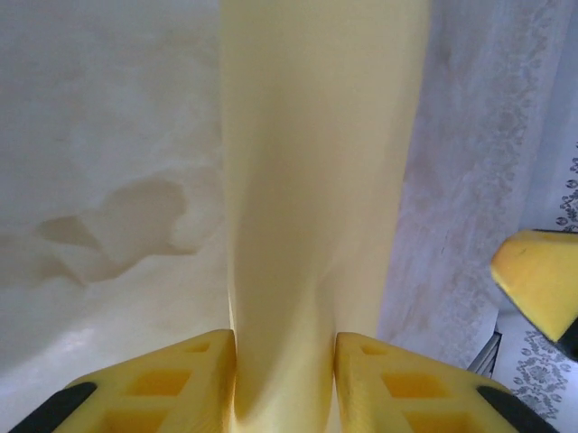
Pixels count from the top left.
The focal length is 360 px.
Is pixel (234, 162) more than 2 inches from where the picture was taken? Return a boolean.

true

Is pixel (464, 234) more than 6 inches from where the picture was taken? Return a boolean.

true

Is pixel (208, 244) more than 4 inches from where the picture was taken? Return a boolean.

true

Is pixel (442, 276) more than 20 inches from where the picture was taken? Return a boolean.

false

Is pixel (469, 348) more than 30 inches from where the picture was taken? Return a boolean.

false

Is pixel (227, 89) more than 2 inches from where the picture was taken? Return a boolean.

true

